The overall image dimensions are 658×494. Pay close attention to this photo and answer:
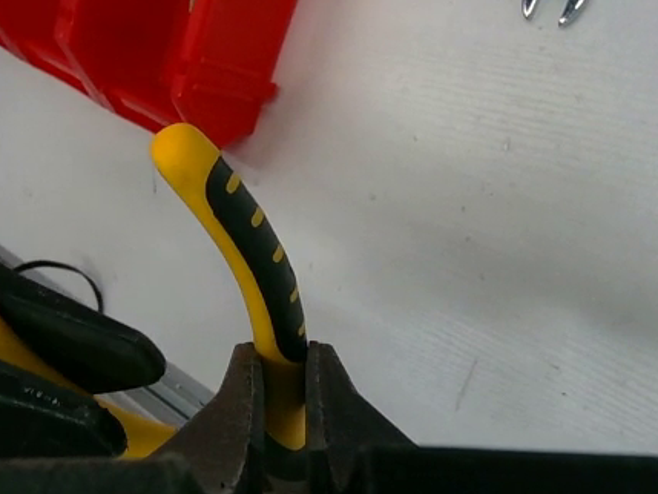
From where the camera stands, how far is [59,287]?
1.652 ft

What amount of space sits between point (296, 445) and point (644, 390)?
19.7 centimetres

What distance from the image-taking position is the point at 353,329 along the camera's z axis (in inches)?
13.70

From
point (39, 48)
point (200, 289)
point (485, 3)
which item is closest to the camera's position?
point (485, 3)

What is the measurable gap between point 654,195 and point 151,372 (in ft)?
0.754

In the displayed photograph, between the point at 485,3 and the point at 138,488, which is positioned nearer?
the point at 138,488

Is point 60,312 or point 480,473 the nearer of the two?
point 480,473

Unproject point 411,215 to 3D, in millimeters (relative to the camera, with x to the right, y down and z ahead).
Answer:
(44, -17, 330)

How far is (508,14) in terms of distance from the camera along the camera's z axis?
0.995ft

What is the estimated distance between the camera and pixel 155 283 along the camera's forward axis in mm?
437

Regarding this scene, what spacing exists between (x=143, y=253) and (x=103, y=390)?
12.33 inches

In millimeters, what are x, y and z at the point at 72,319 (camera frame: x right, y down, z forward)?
(-60, 17, 137)

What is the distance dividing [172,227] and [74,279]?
0.126 metres

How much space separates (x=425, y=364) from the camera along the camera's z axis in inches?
12.77

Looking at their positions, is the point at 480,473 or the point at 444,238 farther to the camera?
the point at 444,238

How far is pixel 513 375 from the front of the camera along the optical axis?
300 millimetres

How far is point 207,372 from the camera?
0.409 m

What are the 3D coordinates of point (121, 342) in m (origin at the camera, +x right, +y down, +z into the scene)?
(-0.048, 0.022, 0.136)

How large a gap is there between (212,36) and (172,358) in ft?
0.747

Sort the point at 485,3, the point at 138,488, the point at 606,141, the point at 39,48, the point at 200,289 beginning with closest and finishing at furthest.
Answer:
the point at 138,488 → the point at 606,141 → the point at 485,3 → the point at 200,289 → the point at 39,48

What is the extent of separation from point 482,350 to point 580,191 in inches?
3.54

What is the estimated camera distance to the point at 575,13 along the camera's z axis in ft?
0.939

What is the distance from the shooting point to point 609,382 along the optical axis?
0.909 feet
